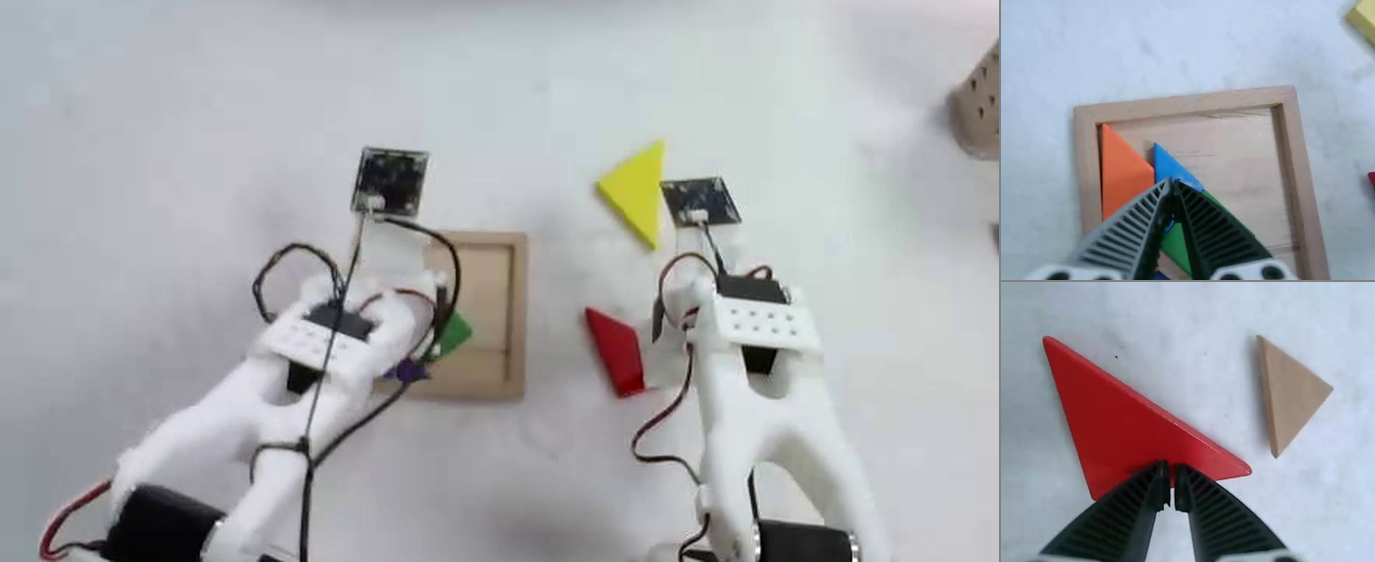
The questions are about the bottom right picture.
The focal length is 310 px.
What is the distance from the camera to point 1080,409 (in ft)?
0.38

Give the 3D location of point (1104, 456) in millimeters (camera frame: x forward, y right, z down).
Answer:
(120, -33, 13)

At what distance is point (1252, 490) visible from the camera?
5.23 inches

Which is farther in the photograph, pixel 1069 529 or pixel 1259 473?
pixel 1259 473

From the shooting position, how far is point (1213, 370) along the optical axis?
118mm

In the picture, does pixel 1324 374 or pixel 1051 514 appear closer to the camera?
pixel 1324 374

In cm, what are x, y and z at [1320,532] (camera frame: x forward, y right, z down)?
(13.8, 5.9, 4.9)

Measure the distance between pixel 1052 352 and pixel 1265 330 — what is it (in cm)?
7.7

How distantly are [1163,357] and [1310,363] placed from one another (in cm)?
5.5

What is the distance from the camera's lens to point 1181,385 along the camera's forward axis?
0.395 ft

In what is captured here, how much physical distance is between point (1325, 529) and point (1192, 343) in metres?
0.10

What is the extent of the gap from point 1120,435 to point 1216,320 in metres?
0.06

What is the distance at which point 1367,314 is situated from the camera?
0.11 metres

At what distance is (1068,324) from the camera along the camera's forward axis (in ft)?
0.38

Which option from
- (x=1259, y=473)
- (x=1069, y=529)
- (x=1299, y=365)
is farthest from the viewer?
(x=1259, y=473)

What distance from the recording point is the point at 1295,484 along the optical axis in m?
0.13

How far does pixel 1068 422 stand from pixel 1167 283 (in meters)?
0.06

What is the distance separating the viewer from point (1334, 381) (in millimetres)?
119

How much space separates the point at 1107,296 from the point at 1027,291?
0.03 m

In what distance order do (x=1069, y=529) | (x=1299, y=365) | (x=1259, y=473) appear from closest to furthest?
(x=1069, y=529) → (x=1299, y=365) → (x=1259, y=473)

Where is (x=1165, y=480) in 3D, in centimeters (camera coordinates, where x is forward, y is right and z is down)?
(11.3, -0.8, 2.1)

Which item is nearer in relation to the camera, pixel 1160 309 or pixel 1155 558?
pixel 1160 309

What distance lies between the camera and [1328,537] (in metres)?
0.14
